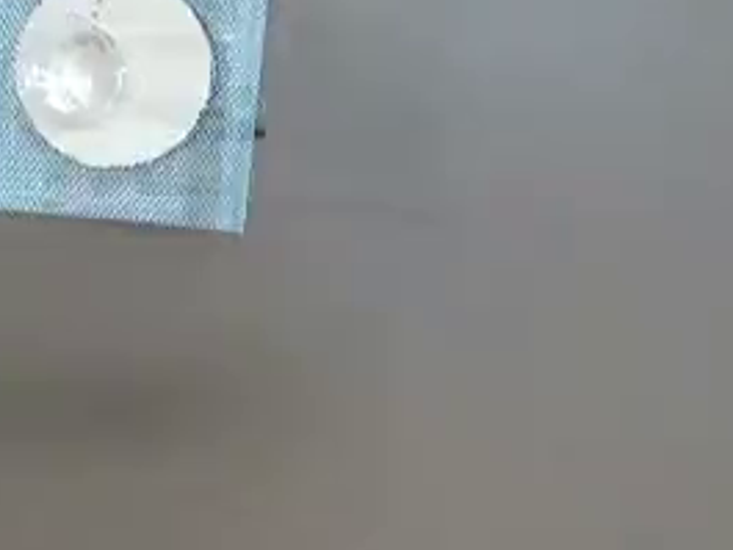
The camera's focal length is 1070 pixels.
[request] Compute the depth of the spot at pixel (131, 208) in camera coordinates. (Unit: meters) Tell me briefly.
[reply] The spot at pixel (131, 208) is at a depth of 0.460 meters.
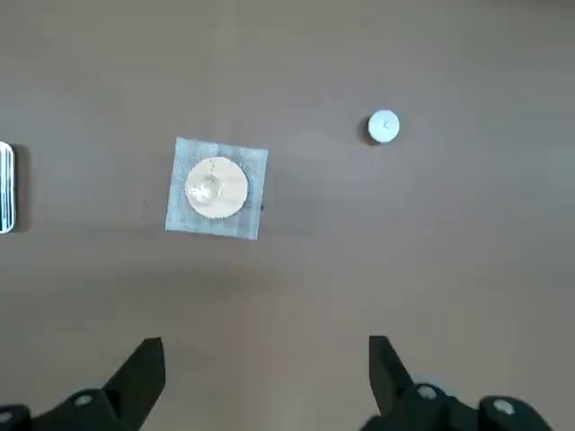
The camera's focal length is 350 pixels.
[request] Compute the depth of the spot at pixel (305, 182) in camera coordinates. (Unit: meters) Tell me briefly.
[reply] The spot at pixel (305, 182) is at a depth of 0.607 meters.
